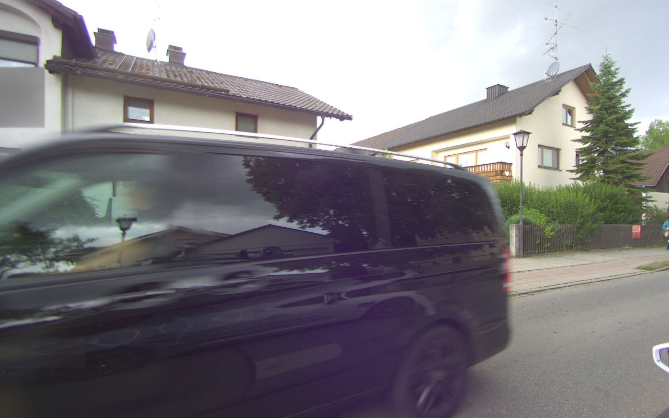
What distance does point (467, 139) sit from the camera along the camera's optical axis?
22.0 m

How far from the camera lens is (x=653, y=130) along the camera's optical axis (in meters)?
40.2

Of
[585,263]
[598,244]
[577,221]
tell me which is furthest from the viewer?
[598,244]

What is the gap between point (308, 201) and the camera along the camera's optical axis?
209 cm

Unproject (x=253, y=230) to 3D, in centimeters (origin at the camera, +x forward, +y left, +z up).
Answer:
(223, 54, -12)

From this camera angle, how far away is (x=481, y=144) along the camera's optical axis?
71.5 ft

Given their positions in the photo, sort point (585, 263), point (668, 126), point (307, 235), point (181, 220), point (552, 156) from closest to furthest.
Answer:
point (181, 220)
point (307, 235)
point (585, 263)
point (552, 156)
point (668, 126)

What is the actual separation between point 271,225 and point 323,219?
0.33 m

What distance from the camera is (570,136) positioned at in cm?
2239

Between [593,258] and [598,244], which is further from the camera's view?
[598,244]

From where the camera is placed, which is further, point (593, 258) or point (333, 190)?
point (593, 258)

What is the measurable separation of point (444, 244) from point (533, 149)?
21208 millimetres

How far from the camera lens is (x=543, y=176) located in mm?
20768

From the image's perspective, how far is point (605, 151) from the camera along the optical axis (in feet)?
60.4

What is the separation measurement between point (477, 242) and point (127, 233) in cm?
234

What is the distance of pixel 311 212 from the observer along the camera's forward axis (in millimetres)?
2074

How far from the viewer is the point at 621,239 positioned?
16.0 m

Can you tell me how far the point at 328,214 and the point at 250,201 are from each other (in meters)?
0.99

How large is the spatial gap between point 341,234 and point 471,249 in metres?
1.06

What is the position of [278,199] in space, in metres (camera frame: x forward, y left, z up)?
(2.40, 0.41, 0.08)

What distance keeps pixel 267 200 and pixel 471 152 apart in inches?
907

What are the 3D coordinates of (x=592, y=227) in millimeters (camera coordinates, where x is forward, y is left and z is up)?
(13922, -10379, -629)

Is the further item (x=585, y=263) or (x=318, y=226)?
(x=585, y=263)
